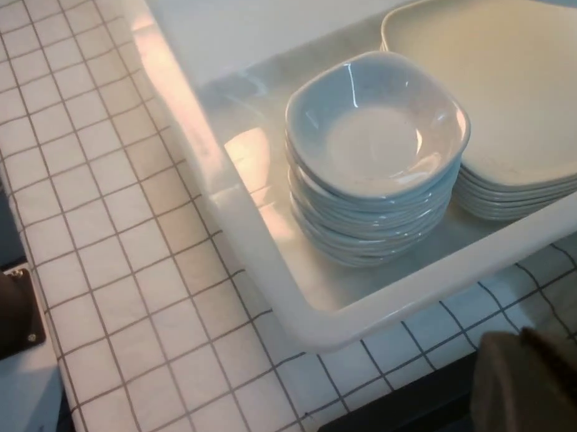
**How far does the camera sit from the spot at pixel column 431, row 167? (Unit: centimetres) Just the number.**
41.0

**I need to know which of the spot at pixel column 179, row 246 and the spot at pixel column 410, row 375 is farther from the camera.**
spot at pixel column 179, row 246

**Checking: how far is the spot at pixel column 565, row 78 from my camera right now? (Unit: centimetres) Just the number.**
52.8

**Let me know whether the spot at pixel column 106, row 354 is farther from the camera than 100 centimeters.**
no

**Checking: how far is the spot at pixel column 55, row 274 from my camera right now? (Unit: centimetres) Just the number.**
54.1

**Find the distance between the spot at pixel column 565, row 78 and the spot at pixel column 106, row 354. (Unit: centimetres) Just the number.**
48.8

**How far off is the spot at pixel column 44, row 337 from whoever took this picture? (Unit: centimetres) Just the number.**
51.7

